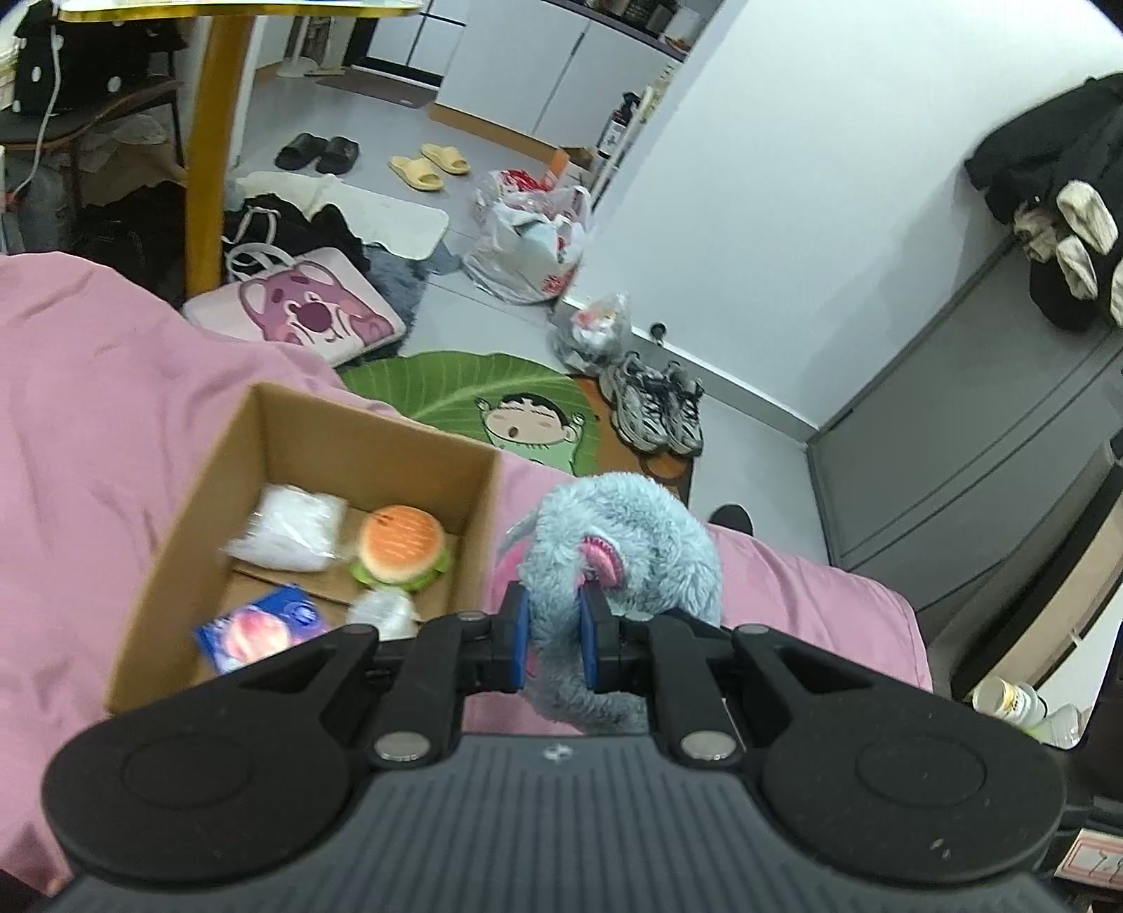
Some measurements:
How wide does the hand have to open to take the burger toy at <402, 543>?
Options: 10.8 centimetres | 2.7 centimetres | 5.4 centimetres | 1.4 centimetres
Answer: 5.4 centimetres
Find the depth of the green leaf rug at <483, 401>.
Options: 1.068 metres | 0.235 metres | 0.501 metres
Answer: 1.068 metres
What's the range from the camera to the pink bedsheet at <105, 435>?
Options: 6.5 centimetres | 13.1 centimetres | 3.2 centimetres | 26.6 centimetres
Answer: 26.6 centimetres
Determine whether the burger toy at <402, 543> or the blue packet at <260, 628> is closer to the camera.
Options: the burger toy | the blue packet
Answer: the blue packet
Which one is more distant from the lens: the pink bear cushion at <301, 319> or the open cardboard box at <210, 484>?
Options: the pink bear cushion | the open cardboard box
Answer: the pink bear cushion
